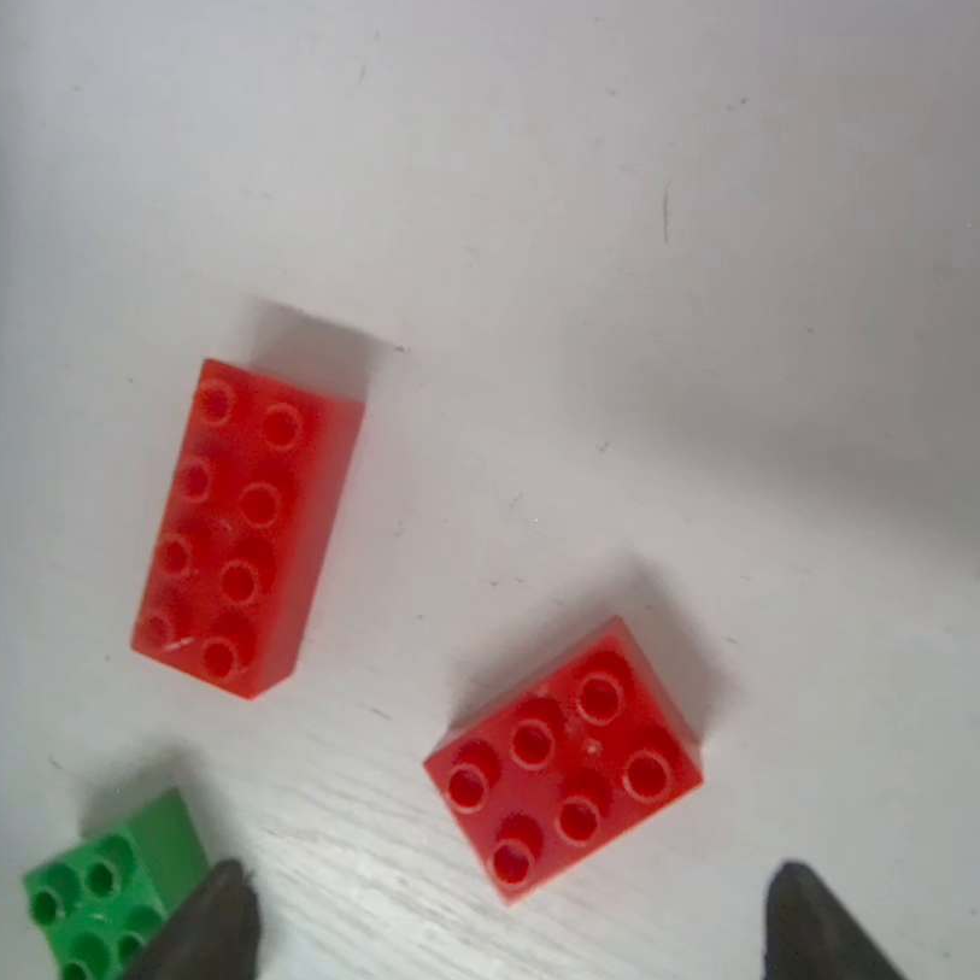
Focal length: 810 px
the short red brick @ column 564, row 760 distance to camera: 16 cm
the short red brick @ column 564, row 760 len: 5 cm
